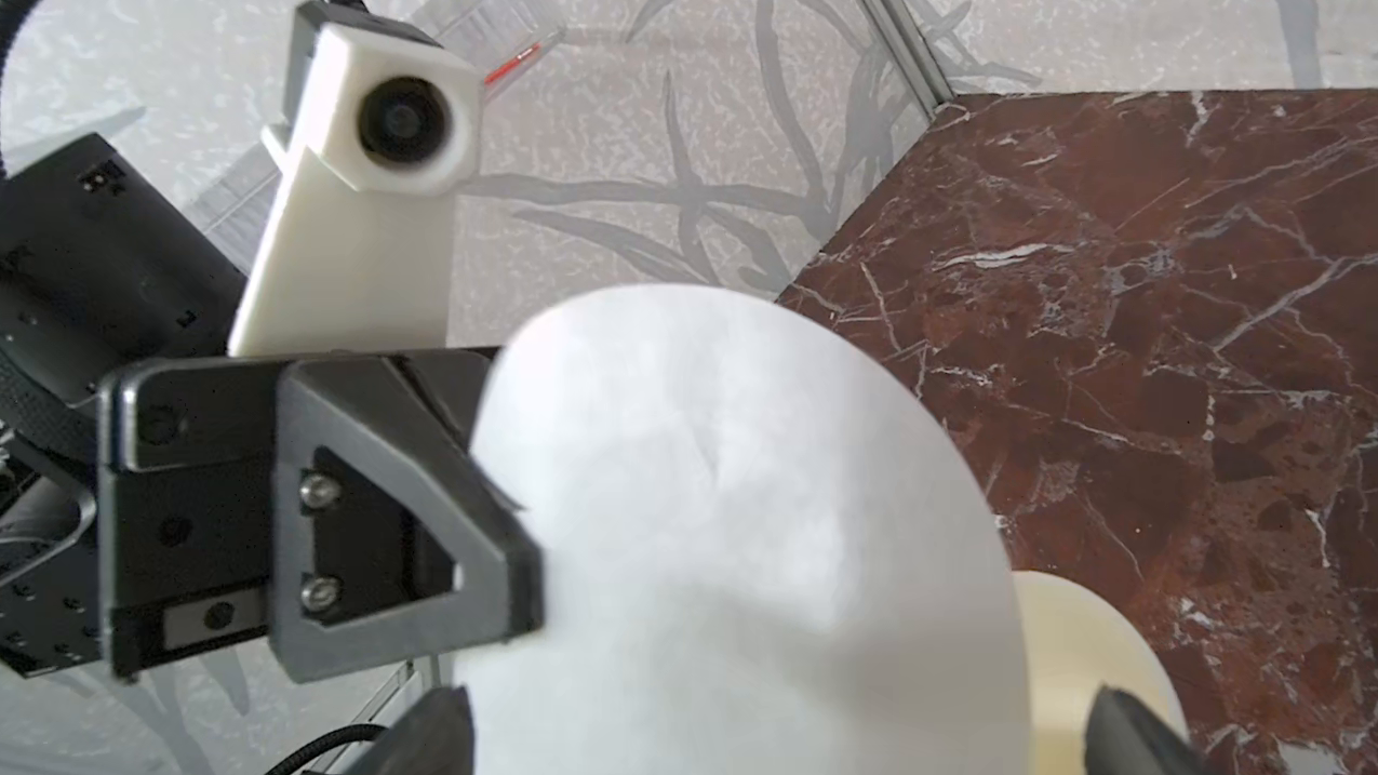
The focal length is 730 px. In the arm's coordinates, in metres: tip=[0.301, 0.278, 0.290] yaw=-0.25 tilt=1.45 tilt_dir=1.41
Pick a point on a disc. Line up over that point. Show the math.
Disc: pixel (744, 603)
Going straight down, the gripper lands: below the picture
Gap right in the picture ≈ -0.009 m
Gap up in the picture ≈ 0.022 m
Picture right, in the arm's axes = (cos(yaw), sin(yaw)) = (cos(-0.25), sin(-0.25)) = (0.969, -0.247)
Picture up, in the arm's axes = (-sin(yaw), cos(yaw)) = (0.247, 0.969)
Move = gap right · picture right + gap up · picture up = -0.009 · (0.969, -0.247) + 0.022 · (0.247, 0.969) = (-0.003, 0.024) m
Target = tip + move = (0.301, 0.278) + (-0.003, 0.024) = (0.298, 0.302) m
Length of the move = √((-0.003)² + 0.024²) = 0.024 m
Lined up before the move (within 0.02 m)? 0.024 ≥ 0.02, so no
